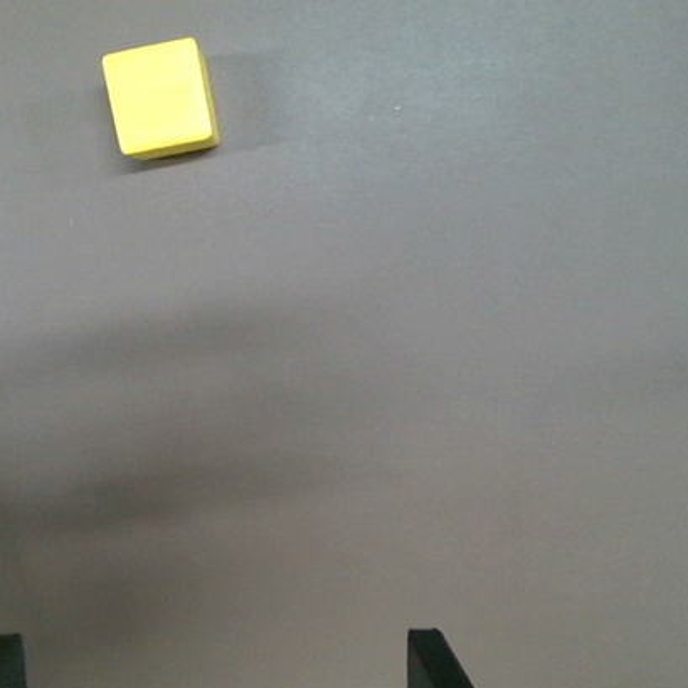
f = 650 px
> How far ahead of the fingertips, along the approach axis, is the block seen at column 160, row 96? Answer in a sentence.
Moving straight along its axis, the tool tip reaches the level of the block seen at column 160, row 96 after 20.1cm.
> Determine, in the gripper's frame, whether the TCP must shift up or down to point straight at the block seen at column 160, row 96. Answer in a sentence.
In the end effector's frame, pointing straight at the block seen at column 160, row 96 requires the gripper to move up.
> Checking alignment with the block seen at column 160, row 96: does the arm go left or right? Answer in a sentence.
For alignment with the block seen at column 160, row 96, the direction of travel is left.
